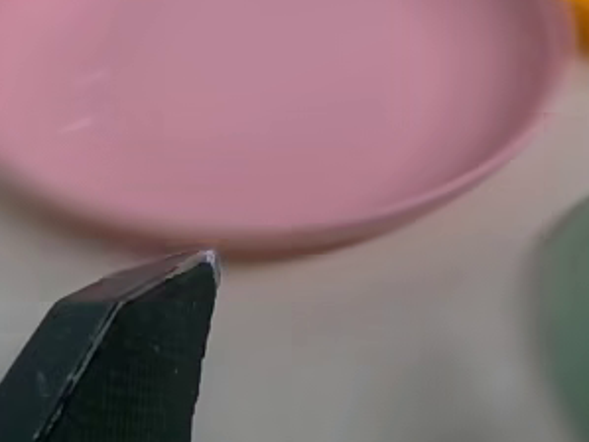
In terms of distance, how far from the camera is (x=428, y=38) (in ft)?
0.895

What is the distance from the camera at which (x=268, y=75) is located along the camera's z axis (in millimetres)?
262

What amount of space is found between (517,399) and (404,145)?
3.52 inches

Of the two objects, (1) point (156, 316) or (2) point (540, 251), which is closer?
(1) point (156, 316)

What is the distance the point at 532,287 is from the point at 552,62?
8.6 centimetres

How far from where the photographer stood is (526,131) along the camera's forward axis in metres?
0.216

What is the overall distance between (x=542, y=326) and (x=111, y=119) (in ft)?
0.460

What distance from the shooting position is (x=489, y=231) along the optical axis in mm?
211

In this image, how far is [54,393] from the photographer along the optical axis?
6.8cm

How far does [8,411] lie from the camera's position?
6.8 centimetres

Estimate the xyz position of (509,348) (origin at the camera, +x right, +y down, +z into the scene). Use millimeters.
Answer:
(52, 31, 185)

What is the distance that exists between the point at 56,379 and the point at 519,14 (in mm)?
241

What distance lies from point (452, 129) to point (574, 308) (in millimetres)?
73

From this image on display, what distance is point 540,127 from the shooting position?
0.218 meters

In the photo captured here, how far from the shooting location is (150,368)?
0.083m

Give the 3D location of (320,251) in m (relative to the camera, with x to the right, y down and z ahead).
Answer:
(0.007, 0.008, 0.210)

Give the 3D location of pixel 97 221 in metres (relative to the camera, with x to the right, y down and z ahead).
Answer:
(-0.051, 0.000, 0.216)

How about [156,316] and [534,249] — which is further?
[534,249]

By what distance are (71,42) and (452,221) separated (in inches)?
5.63

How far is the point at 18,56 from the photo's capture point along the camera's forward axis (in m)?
0.257
